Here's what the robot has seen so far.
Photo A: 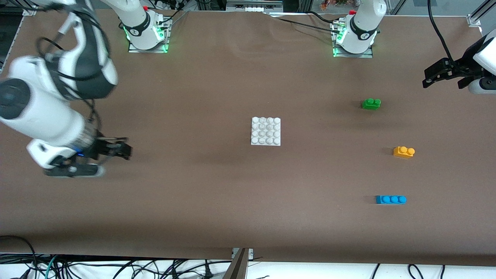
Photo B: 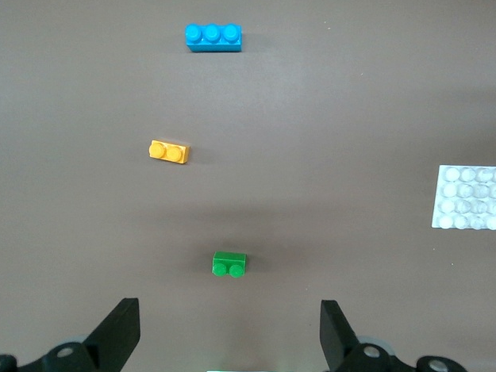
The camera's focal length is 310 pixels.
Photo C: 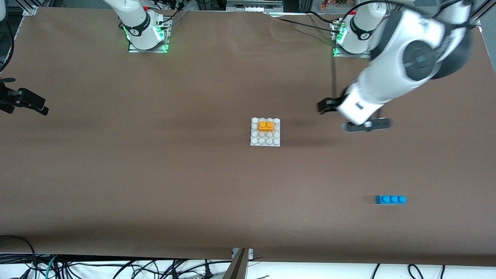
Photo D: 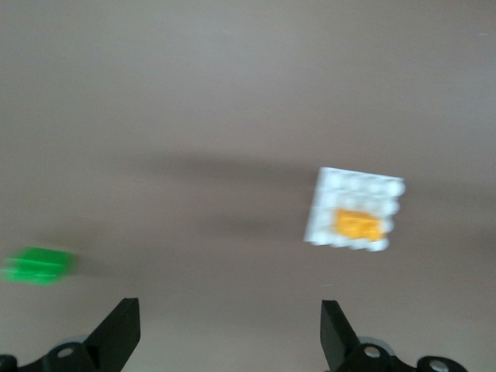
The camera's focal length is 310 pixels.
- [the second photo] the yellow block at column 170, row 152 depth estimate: 55 centimetres.
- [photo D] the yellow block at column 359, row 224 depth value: 51 centimetres.
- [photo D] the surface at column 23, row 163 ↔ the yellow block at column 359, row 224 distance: 53 centimetres.
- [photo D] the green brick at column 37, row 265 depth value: 45 centimetres.
